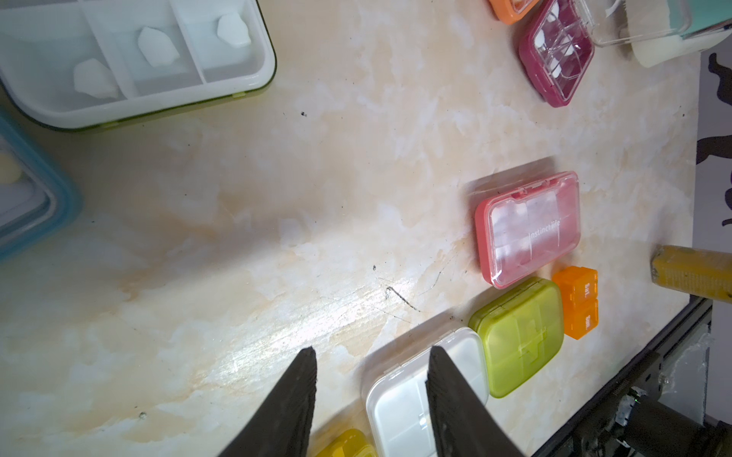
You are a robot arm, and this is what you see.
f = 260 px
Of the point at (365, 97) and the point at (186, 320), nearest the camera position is the point at (186, 320).
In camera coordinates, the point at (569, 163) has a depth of 25 cm.
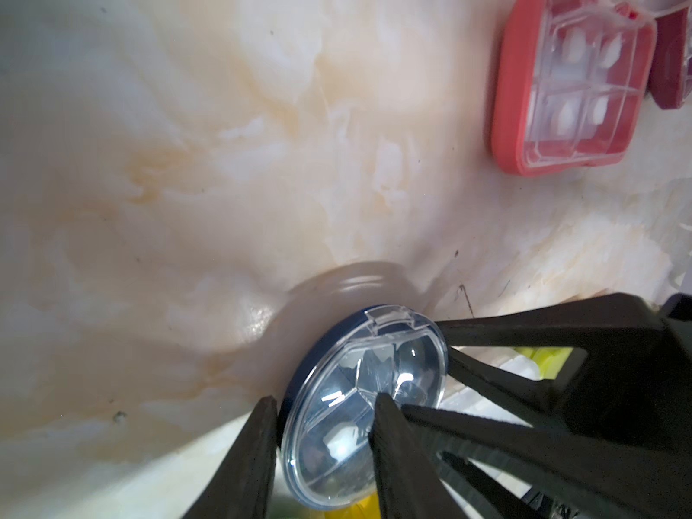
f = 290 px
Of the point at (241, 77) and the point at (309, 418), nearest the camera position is the point at (241, 77).
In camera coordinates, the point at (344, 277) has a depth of 11 cm.
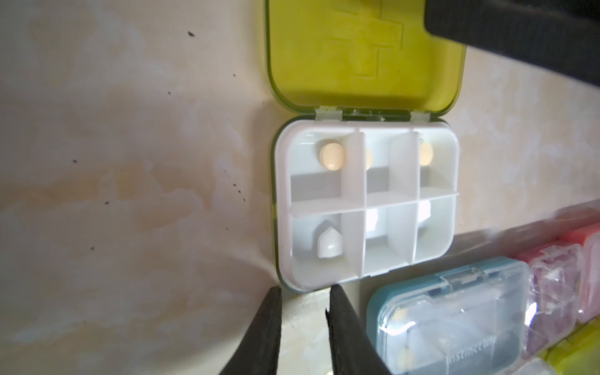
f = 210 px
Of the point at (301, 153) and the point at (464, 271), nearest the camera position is the point at (301, 153).
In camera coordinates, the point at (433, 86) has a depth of 11 cm.
